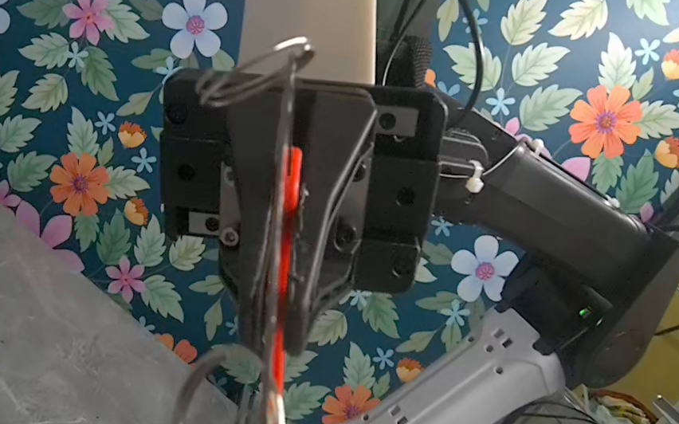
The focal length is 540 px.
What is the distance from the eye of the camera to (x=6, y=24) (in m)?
0.67

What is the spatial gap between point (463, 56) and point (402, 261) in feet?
1.85

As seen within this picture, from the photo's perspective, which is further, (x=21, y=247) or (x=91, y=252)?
(x=91, y=252)

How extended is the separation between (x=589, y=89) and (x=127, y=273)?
66.4 cm

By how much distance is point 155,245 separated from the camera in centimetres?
74.0

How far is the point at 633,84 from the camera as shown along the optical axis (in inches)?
28.97

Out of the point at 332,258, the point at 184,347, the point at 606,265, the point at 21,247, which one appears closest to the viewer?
the point at 332,258

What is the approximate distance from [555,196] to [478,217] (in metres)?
0.06

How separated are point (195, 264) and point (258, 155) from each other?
24.82 inches

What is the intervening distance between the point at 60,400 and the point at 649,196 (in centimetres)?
74.4

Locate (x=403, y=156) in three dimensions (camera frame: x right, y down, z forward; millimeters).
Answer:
(22, -20, 203)

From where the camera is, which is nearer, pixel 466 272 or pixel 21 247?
pixel 21 247

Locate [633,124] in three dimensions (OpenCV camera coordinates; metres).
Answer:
(0.366, -0.107, 0.746)

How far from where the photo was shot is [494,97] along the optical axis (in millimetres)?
728

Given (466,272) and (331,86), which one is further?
(466,272)

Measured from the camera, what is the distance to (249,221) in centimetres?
13.5

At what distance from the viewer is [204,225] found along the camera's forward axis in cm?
20.9

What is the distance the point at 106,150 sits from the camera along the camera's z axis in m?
0.71

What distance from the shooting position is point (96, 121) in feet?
2.30

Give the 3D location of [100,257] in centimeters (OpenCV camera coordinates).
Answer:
(-35.0, 6.2, 73.7)

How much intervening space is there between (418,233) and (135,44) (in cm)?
61.0

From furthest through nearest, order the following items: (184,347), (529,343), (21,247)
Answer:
(184,347)
(21,247)
(529,343)

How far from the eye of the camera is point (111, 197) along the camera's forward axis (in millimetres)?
722
